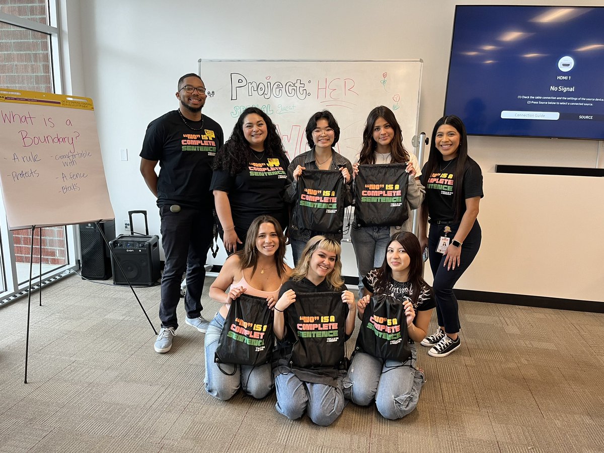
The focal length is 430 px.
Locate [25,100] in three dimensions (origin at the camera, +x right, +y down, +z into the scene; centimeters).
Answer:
(-156, -71, 240)

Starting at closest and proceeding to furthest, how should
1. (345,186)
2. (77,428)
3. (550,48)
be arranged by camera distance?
(77,428), (345,186), (550,48)

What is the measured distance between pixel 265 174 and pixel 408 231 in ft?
2.80

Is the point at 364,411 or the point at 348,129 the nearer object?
the point at 364,411

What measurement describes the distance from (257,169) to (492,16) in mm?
2217

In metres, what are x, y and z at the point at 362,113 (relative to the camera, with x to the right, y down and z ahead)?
(0.49, -0.92, 3.47)

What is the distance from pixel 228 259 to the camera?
227cm

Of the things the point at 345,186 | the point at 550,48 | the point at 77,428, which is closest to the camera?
the point at 77,428

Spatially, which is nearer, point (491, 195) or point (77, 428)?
point (77, 428)

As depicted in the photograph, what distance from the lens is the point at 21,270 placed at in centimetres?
379

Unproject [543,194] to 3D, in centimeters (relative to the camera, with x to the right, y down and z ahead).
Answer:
(188, -25, 330)

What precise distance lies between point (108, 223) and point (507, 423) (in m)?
3.53

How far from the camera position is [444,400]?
2174 mm

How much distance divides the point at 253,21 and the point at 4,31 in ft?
6.57

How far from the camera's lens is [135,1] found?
375 cm

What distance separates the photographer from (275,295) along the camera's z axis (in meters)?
2.12

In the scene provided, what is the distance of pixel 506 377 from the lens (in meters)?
2.41

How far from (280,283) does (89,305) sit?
1.87 meters

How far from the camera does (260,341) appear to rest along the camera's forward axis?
201cm

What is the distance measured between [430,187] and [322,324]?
1093mm

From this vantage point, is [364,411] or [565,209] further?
[565,209]

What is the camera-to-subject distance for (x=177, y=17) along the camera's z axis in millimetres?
3709

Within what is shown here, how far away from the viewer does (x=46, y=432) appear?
1.86 metres
